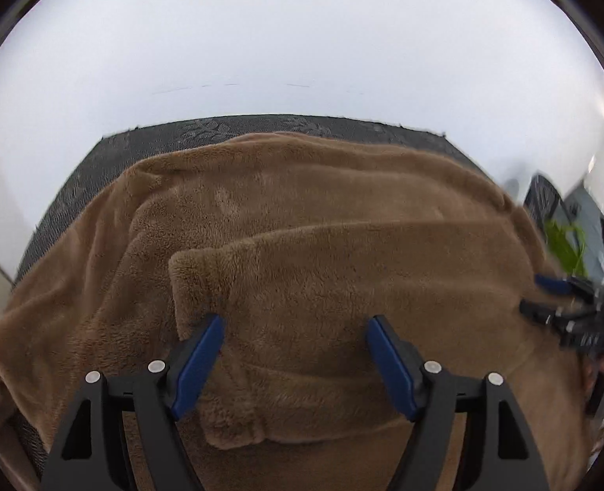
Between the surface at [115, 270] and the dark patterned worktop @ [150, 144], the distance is 22.6cm.
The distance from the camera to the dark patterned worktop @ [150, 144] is 26.5cm.
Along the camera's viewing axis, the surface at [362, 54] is 35.9cm out.
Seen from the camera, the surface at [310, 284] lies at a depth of 13.1cm.
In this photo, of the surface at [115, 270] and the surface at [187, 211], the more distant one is the surface at [187, 211].
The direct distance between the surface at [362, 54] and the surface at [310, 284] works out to 47.6cm.
